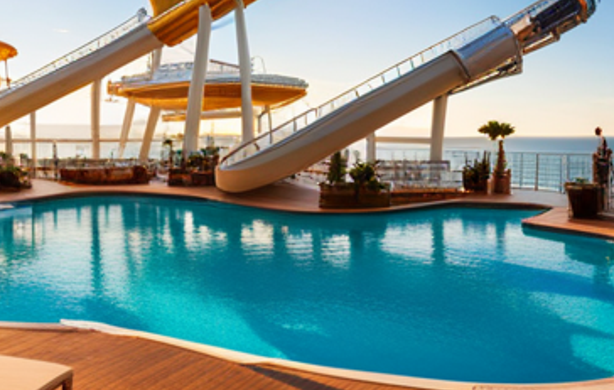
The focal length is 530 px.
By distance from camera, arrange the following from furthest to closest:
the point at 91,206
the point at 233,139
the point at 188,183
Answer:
the point at 233,139
the point at 188,183
the point at 91,206

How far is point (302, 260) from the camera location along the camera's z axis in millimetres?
7564

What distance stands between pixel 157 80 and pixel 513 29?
34.3 ft

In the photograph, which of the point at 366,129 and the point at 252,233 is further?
the point at 366,129

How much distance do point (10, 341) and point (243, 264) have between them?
4.12m

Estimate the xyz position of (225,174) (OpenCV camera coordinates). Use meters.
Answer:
(-1.97, -0.49, 12.26)

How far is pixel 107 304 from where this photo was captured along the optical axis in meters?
5.34

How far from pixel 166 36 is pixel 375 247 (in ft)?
29.0

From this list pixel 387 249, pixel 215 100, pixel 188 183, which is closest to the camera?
pixel 387 249

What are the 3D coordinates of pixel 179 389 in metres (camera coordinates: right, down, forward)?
(-0.69, 1.03, 2.81)

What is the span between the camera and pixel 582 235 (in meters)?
9.23

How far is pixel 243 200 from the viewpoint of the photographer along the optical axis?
11998 mm

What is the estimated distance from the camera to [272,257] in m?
7.68

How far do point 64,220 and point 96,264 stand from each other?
3.64 meters

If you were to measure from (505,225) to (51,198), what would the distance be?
9659 millimetres

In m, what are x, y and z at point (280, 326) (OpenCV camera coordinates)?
(-0.28, 1.24, 5.13)

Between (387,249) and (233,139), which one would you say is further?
(233,139)

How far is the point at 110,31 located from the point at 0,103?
3499mm

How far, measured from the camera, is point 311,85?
19593mm

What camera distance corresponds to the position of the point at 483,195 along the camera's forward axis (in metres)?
13.6

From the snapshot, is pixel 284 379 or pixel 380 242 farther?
pixel 380 242

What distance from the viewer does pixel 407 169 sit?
43.5ft

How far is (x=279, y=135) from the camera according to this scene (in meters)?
12.1
